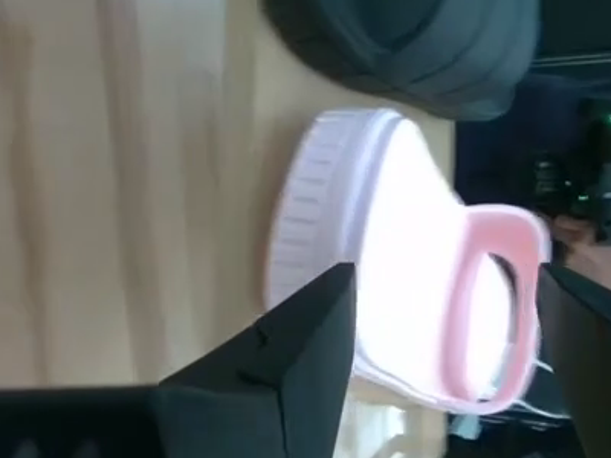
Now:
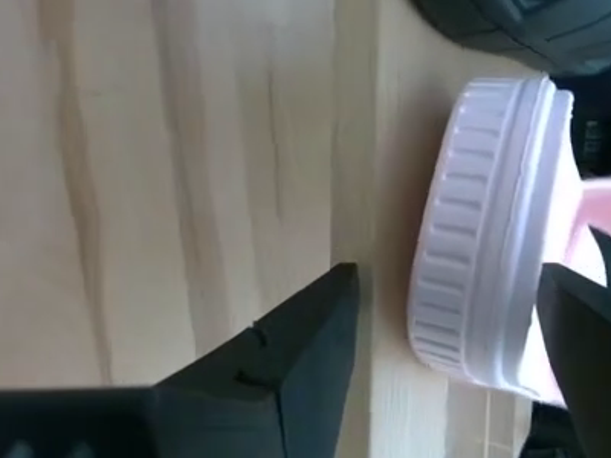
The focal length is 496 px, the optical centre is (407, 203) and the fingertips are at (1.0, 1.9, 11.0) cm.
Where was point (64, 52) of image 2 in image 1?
[19, 94]
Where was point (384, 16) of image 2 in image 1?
[261, 61]
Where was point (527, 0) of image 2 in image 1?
[380, 47]
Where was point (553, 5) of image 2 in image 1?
[399, 52]
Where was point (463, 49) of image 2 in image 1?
[347, 91]
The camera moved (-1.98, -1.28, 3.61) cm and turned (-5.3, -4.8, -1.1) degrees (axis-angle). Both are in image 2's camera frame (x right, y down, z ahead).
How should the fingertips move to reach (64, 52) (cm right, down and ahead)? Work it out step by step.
Match in image 1: (19, 94)
Lens distortion: small, but the point shifts too little to triangulate reliably
Depth by eye ≈ 19.0 cm
Right of the camera ≈ -13.3 cm
Down from the camera ≈ -5.8 cm
From the fingertips = (right, down, depth) - fingertips = (-13.3, -5.8, 19.0) - (1.0, 1.9, 11.0) = (-14.3, -7.7, 8.0) cm
Between the fingers? no
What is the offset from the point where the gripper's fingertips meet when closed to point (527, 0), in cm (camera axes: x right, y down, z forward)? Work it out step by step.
Match in image 1: (380, 47)
Lens distortion: small
Without the rotation = (380, 47) rotated by (5.3, 4.8, 1.1) degrees = (425, -5)
Parallax in x = 425 - 527 = -102 px
Pixels from centre = 425 - 407 = 18 px
Depth = (focal length * move right - pixels from centre * move ahead) / parallax = (496 * (-1.98) - 18 * 3.61) / (-102) = (-982.08 - 64.98) / (-102) = -1047.06 / (-102) = 10.3 cm
Right of the camera = (x - centre x) * depth / focal length = (527 - 407) * 10.3 / 496 = 2.5 cm
Down from the camera = (y - centre y) * depth / focal length = (0 - 203) * 10.3 / 496 = -4.2 cm
From the fingertips = (right, down, depth) - fingertips = (2.5, -4.2, 10.3) - (1.0, 1.9, 11.0) = (1.5, -6.1, -0.7) cm
Between the fingers? no
